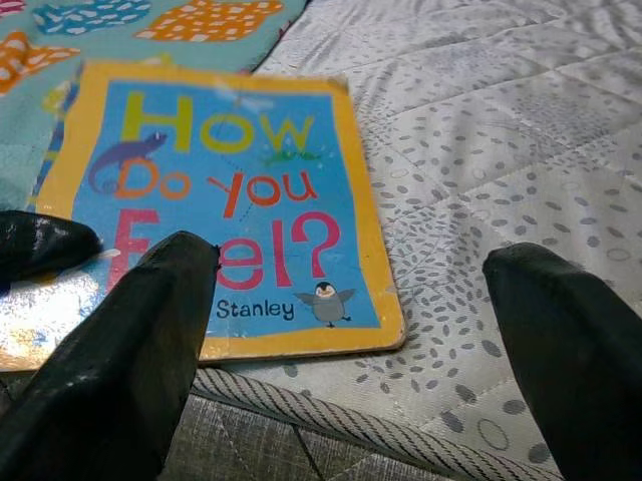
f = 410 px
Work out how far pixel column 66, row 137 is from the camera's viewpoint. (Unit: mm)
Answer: It's roughly 242 mm from the lens.
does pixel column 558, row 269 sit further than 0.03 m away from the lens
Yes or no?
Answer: Yes
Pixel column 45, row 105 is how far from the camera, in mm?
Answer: Close to 329 mm.
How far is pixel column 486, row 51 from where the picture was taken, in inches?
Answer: Roughly 15.6 in from the viewpoint.
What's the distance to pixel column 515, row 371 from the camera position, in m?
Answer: 0.089 m, roughly.
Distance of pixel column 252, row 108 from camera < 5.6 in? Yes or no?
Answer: No
